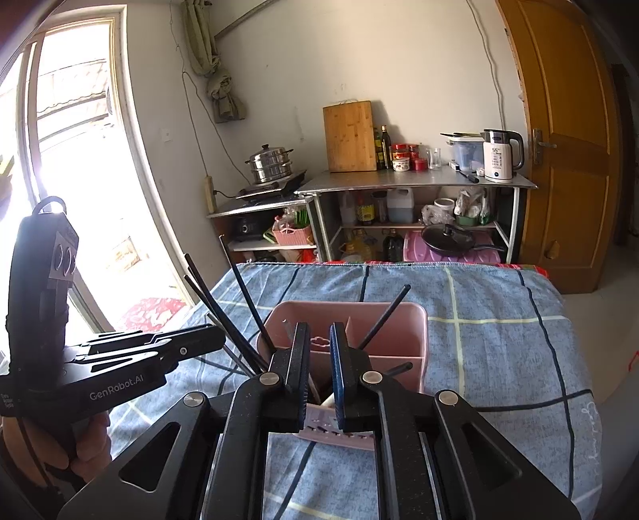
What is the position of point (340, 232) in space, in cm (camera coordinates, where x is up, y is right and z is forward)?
(22.6, 13.8, 153.1)

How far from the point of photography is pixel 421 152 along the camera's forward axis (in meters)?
1.264

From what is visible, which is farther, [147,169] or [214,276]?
[214,276]

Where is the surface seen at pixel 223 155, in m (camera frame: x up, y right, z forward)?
(0.783, -0.657, 1.493)

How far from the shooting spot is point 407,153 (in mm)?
1259

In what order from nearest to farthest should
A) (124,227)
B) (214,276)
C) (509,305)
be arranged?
(509,305) < (214,276) < (124,227)

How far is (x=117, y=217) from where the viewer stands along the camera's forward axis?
2.511 meters

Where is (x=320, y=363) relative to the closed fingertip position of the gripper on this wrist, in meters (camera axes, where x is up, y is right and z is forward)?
(-0.051, 0.001, 0.086)

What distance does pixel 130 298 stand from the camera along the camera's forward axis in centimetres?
224.1

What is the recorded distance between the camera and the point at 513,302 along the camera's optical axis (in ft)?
1.071

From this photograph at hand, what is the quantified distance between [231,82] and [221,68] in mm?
146

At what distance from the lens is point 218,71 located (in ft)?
4.046

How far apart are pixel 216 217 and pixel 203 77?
1048 mm

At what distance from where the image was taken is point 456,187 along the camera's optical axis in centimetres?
127.2

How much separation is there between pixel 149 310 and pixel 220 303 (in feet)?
6.497

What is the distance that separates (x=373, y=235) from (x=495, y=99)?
48.94 inches

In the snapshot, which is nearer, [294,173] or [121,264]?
[294,173]

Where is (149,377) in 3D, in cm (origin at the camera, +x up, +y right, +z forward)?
(-5.6, -8.7, 9.6)

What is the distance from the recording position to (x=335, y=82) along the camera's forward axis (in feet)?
3.931

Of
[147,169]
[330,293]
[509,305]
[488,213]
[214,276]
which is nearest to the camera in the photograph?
[509,305]

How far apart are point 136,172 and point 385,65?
1562mm

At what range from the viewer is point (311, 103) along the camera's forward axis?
1322mm

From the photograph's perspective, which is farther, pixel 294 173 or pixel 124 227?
pixel 124 227

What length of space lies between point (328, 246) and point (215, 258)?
0.774 meters

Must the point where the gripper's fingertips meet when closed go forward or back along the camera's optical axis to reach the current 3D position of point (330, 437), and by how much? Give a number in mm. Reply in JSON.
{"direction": "forward", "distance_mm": 97}

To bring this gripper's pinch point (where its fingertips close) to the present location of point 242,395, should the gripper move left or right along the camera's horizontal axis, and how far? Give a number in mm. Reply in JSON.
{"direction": "left", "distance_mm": 25}

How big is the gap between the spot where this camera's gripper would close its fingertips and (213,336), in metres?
0.083
